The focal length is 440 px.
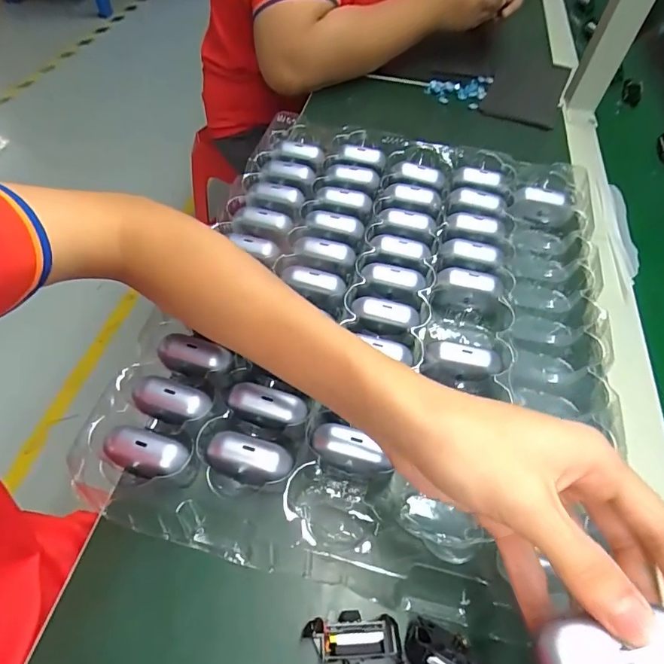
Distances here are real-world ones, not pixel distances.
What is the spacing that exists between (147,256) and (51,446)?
0.979m

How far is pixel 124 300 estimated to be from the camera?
123.3cm

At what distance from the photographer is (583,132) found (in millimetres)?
603

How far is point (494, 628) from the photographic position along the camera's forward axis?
0.261m

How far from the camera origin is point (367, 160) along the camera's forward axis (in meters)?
0.487

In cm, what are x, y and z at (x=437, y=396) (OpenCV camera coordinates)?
(5.0, 3.0, 21.0)

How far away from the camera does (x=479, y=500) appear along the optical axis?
18.7cm

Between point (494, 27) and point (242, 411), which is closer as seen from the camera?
point (242, 411)

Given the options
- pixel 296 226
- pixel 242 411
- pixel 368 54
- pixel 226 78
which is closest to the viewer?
pixel 242 411

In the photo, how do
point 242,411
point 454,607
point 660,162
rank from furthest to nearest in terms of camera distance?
1. point 660,162
2. point 242,411
3. point 454,607

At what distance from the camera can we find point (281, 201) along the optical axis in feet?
1.471

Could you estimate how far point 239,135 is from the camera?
860 mm

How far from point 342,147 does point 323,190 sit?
0.077 metres

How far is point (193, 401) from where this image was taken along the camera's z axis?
0.313 meters

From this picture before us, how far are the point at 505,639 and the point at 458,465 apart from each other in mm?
150

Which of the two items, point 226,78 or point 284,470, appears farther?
point 226,78

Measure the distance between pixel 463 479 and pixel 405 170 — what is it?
373 millimetres

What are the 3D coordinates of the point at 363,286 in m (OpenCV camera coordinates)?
(0.028, -0.040, 0.385)

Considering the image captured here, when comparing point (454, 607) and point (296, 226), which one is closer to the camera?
point (454, 607)

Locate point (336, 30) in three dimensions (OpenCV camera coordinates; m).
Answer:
(0.005, -0.399, 0.586)

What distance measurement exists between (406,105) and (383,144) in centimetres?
18.8

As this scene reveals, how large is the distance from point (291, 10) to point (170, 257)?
449mm

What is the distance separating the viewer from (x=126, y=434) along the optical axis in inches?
11.54
